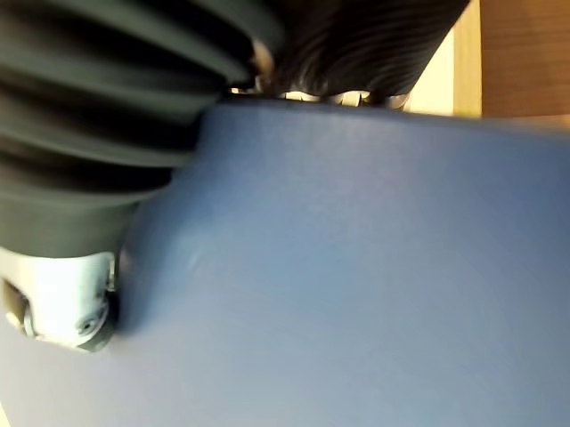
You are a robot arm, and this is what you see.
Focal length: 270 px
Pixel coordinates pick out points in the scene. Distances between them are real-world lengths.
dist pixel (416, 52) to pixel (380, 296)? No need to be exact. Write numbers in words. Answer: nine centimetres
Could you estimate how far pixel (45, 274) is from the camera? No need to be exact. Write numbers in words. Answer: ten centimetres
Which object, pixel (101, 276) or pixel (528, 180), has more distance to the camera? Answer: pixel (101, 276)
Find the distance between pixel (416, 52) and the camera. No need to be exact. Write numbers in words. Answer: ten centimetres
